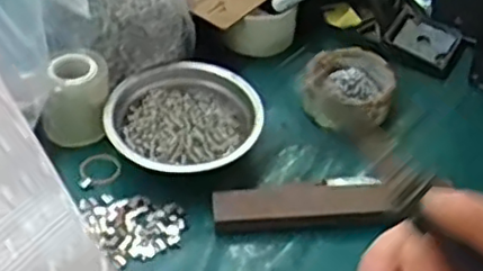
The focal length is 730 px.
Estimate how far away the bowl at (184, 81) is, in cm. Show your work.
Edges: (103, 117), (265, 117)
True size: about 13.9 cm
Apparent size = 265 - 103 = 162 px
Distance from the camera = focal length * true size / apparent size = 730 * 13.9 / 162 = 62.6 cm
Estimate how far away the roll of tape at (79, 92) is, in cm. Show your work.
Edges: (81, 49), (70, 148)
True size: about 8.6 cm
Apparent size = sqrt((81 - 70)^2 + (148 - 49)^2) = 100 px
Distance from the camera = focal length * true size / apparent size = 730 * 8.6 / 100 = 62.8 cm
